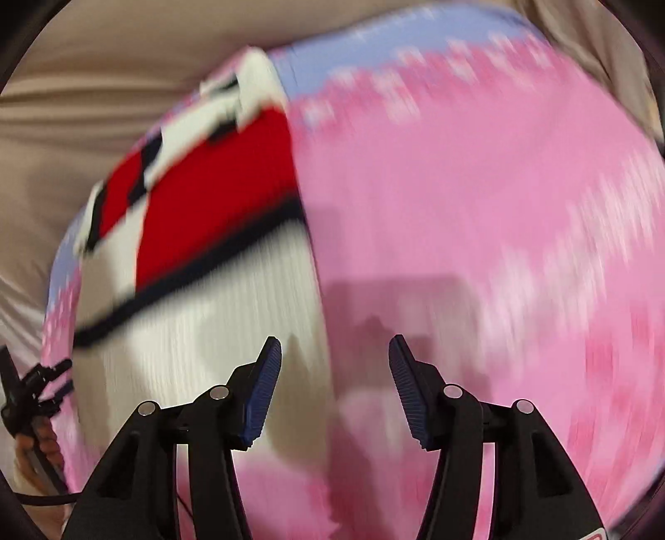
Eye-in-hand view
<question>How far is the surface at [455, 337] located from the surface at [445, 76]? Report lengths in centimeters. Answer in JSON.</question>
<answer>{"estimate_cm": 30.9}</answer>
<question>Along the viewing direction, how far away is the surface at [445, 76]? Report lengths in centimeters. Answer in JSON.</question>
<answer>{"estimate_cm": 22.5}</answer>
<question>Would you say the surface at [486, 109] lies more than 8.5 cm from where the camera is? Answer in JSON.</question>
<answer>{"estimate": true}</answer>
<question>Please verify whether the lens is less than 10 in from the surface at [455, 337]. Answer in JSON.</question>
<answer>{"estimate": true}</answer>
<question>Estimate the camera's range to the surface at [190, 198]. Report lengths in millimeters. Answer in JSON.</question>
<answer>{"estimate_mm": 245}</answer>
